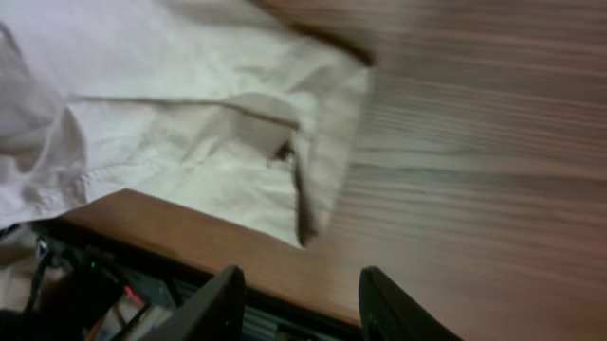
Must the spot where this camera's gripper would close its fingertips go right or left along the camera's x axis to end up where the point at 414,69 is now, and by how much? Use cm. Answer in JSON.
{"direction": "right", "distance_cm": 5.3}

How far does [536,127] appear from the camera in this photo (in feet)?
0.445

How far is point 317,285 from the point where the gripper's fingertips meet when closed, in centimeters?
18.7

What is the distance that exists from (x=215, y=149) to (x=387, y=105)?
11.2 centimetres

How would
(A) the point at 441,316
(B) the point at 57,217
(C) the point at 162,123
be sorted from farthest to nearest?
(B) the point at 57,217 > (A) the point at 441,316 > (C) the point at 162,123

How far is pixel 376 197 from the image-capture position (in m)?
0.191

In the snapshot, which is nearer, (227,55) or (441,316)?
(227,55)

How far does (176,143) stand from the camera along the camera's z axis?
0.208m

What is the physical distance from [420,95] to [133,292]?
0.396 meters

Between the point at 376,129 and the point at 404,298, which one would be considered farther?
the point at 376,129

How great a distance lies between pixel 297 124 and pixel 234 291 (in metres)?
0.116

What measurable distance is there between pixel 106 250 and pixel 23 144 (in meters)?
0.166

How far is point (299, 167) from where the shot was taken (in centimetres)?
20.1

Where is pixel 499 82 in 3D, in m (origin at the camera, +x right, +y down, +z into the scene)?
(0.085, -0.037, 0.131)

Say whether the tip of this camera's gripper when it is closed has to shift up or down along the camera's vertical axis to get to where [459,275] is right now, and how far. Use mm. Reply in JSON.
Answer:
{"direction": "down", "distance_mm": 35}

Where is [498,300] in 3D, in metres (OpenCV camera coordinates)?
(0.130, 0.087, 0.201)

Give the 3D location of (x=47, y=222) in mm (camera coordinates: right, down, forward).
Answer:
(-335, 70, 404)

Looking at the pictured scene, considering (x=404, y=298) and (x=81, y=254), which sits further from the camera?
(x=81, y=254)

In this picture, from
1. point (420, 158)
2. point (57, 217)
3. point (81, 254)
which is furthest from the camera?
point (57, 217)

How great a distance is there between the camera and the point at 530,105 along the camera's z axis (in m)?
0.132

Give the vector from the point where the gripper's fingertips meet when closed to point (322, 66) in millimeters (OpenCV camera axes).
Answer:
(11, -87, 62)

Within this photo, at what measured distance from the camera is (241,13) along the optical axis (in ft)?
0.514

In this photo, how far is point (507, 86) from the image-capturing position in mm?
131

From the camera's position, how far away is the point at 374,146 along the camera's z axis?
0.172 metres

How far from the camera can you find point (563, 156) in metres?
0.138

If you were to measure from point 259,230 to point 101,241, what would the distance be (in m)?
0.258

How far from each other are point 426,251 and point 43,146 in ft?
0.982
